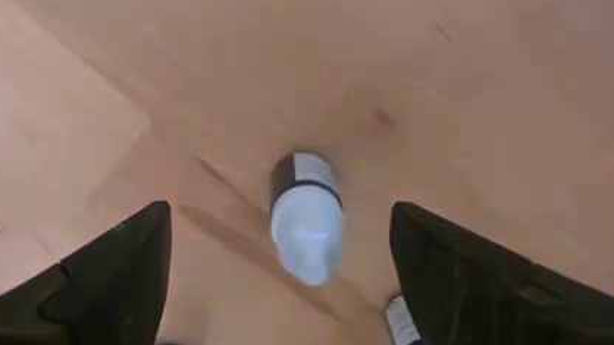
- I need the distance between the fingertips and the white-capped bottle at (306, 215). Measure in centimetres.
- About 0.9 centimeters
